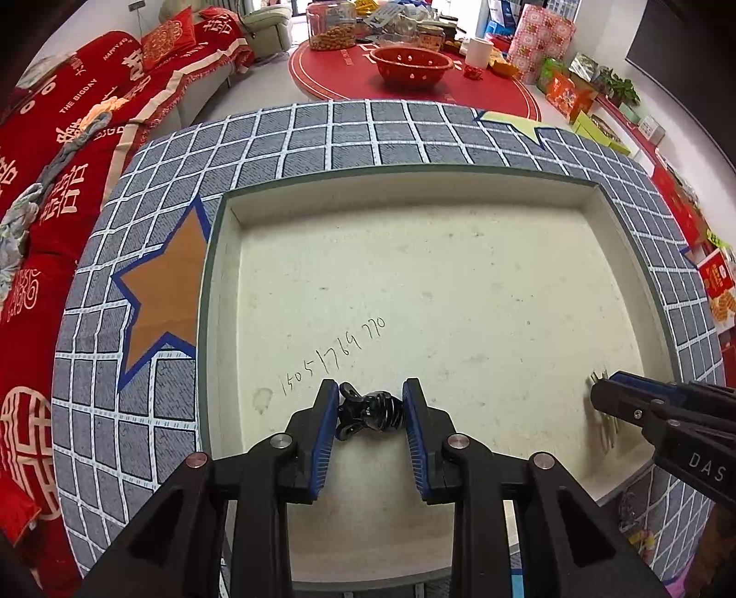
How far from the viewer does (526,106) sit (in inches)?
18.85

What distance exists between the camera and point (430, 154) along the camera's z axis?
0.672ft

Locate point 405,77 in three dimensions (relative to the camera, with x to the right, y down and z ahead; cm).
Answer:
(6.9, -47.7, 42.0)

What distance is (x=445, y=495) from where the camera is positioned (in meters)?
0.062

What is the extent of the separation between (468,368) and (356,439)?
68 millimetres

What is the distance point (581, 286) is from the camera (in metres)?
0.162

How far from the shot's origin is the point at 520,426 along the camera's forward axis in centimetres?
12.9

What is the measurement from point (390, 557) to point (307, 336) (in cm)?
12.7

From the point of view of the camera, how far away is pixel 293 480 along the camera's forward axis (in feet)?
0.207

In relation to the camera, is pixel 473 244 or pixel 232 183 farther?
pixel 232 183

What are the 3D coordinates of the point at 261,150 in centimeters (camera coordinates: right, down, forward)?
(-9.8, -14.6, 20.9)

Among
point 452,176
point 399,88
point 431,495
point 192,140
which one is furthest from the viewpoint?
point 399,88

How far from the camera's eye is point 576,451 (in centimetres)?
12.2

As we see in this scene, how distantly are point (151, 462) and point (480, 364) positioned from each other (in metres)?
0.205

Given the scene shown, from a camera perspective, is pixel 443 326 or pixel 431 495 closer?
pixel 431 495

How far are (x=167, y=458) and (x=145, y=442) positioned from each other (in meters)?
0.021

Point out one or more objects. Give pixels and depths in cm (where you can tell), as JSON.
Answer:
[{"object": "red round table", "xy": [345, 75], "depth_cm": 49.3}, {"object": "small black hair clip", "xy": [366, 410], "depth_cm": 12.3}, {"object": "handwritten numbers", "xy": [334, 354], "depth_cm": 14.3}, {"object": "orange star", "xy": [166, 295], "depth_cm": 15.7}, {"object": "grey checked cloth", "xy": [152, 414], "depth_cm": 12.9}, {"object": "red sofa", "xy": [52, 150]}]

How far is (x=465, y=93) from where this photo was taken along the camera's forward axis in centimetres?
47.1
